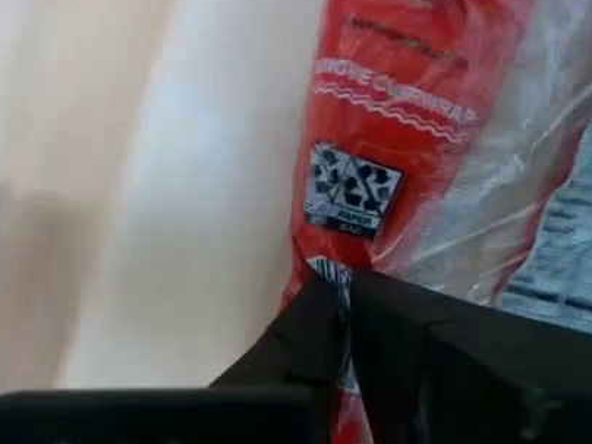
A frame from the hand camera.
Prompt: If I'm looking through this camera, how far away is point [115, 56], in mm?
Response: 103 millimeters

Prompt: From the camera's point of view, is point [435, 233] more than 200 millimeters away? Reply YES or NO.
Response: NO

Prompt: Under 200 millimeters from the camera, point [249, 167]? Reply YES or NO.
Response: YES

Prompt: distance from camera to point [380, 158], in mm?
Response: 101 millimeters

Prompt: How far off is point [390, 95] from whoever took this picture, in mm?
Response: 98 millimeters

Prompt: How far is it from point [43, 94] over to point [435, 233], in mm?
Response: 94 millimeters

